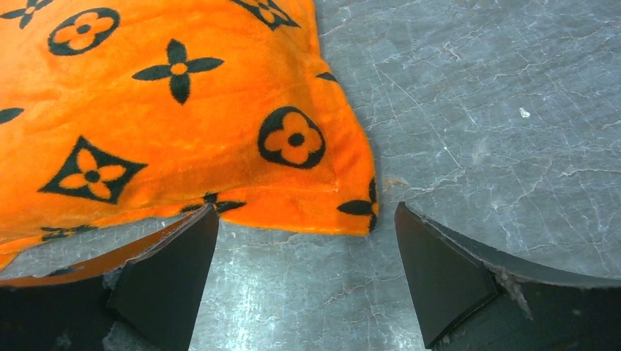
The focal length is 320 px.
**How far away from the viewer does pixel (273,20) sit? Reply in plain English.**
The camera is separated from pixel (273,20) by 269 mm.

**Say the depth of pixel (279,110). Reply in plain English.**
Pixel (279,110) lies at roughly 234 mm from the camera.

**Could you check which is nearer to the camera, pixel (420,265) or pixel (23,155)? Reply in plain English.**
Out of pixel (420,265) and pixel (23,155), closest to the camera is pixel (420,265).

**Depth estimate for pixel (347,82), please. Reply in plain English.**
Pixel (347,82) sits 304 mm from the camera.

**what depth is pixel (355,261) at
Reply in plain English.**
Pixel (355,261) has a depth from the camera of 251 mm.

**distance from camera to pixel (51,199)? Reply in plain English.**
From where the picture was taken, pixel (51,199) is about 234 mm away.

